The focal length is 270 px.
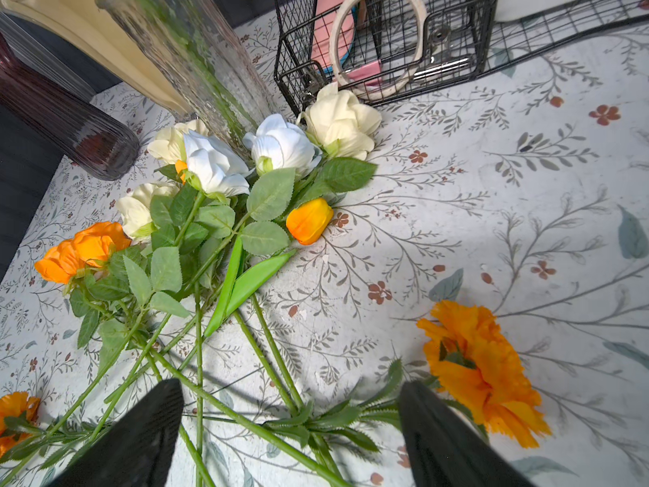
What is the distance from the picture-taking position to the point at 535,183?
0.759 ft

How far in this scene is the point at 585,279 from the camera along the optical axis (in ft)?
0.660

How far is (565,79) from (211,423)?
16.39 inches

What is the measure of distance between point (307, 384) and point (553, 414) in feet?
0.522

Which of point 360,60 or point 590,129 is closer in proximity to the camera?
point 590,129

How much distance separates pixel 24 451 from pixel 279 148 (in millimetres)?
413

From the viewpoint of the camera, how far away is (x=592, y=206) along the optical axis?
21.5cm

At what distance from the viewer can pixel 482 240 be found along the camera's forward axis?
0.751 feet

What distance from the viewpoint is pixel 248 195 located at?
0.948 ft

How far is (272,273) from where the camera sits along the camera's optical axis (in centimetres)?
25.0

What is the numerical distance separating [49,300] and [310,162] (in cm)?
48.0

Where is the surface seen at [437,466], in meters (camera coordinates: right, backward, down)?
(0.028, -0.073, 0.052)

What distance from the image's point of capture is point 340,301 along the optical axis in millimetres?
247

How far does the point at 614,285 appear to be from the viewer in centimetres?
19.6

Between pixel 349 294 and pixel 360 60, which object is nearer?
pixel 349 294

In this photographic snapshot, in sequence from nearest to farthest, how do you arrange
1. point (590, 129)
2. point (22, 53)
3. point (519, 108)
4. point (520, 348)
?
1. point (520, 348)
2. point (590, 129)
3. point (519, 108)
4. point (22, 53)

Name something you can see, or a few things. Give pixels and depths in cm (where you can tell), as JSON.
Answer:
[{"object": "tablecloth", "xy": [547, 190], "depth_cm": 22.7}, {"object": "wire rack", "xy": [289, 62]}, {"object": "purple vase", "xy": [41, 104], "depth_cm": 33.1}, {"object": "clear vase", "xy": [205, 62]}, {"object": "cream vase", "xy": [106, 42], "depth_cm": 25.7}]

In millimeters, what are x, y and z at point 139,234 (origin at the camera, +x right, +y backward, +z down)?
(-241, -327, -11)
